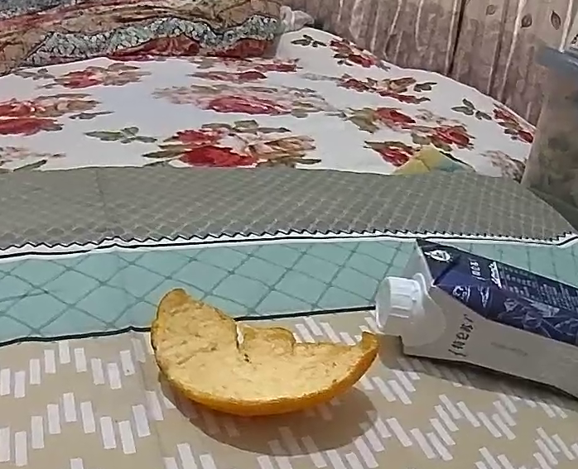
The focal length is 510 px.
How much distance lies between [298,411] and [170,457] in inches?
2.30

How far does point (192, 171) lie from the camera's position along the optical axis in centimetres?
44.4

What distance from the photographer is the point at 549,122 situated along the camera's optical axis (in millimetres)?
664

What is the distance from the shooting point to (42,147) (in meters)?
0.652

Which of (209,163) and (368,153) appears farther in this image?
(368,153)

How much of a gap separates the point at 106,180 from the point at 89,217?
0.253 feet

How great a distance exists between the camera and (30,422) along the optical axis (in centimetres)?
16.9

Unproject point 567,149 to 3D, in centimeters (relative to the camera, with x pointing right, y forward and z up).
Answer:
(39.2, 64.7, 14.2)

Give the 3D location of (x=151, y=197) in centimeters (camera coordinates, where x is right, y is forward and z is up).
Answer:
(-10.3, 37.7, 3.1)

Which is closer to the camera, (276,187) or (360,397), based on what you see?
(360,397)

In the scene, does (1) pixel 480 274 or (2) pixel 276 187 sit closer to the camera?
(1) pixel 480 274

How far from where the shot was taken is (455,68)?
1.441 metres

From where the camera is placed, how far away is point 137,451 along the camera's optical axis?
169 millimetres

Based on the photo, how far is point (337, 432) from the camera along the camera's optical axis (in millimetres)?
196

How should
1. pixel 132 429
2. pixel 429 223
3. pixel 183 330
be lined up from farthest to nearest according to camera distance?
pixel 429 223, pixel 183 330, pixel 132 429

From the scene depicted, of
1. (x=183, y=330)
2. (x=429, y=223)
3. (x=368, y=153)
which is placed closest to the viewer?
(x=183, y=330)

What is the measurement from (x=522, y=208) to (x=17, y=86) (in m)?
1.022

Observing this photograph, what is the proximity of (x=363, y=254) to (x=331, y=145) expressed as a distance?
46.1 cm

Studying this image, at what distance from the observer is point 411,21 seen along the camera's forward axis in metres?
1.505

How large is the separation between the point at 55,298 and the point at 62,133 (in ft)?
1.809

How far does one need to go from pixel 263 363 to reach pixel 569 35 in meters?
0.682

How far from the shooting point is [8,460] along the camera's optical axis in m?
0.151

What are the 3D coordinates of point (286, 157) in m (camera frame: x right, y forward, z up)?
(-0.004, 0.707, 0.108)
